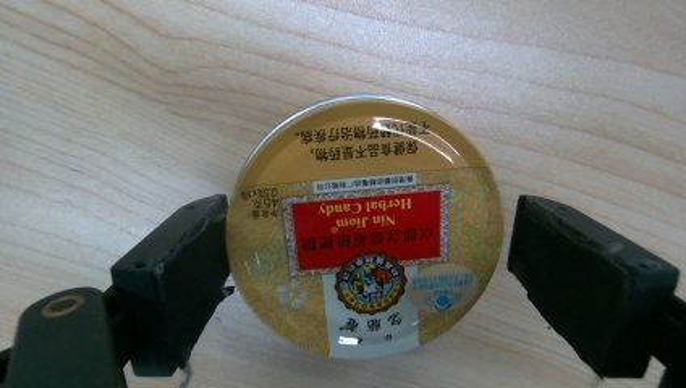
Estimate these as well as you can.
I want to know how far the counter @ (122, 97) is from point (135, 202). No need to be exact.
It's about 3 centimetres.
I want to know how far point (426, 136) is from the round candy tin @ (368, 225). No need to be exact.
It's about 2 centimetres.
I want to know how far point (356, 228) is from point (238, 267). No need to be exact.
It's about 3 centimetres.
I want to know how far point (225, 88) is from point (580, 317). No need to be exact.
It's about 10 centimetres.
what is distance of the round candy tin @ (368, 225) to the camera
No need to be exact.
That's 7 centimetres.
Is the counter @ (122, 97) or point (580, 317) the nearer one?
Point (580, 317) is closer.
